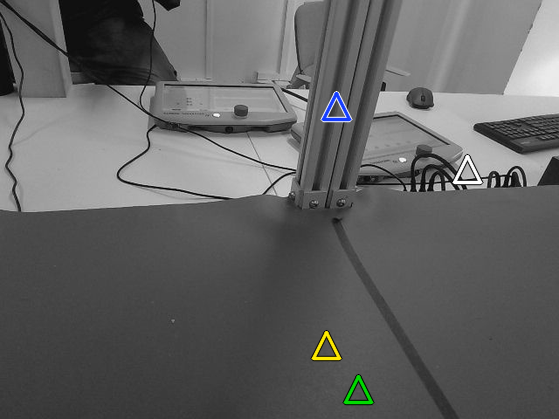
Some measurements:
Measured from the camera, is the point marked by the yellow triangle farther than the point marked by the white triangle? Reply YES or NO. NO
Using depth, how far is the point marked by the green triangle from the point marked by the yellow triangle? Around 3.9cm, point to point.
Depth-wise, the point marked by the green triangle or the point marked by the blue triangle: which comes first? It's the point marked by the green triangle.
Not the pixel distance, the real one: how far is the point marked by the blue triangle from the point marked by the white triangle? That's roughly 53.8cm.
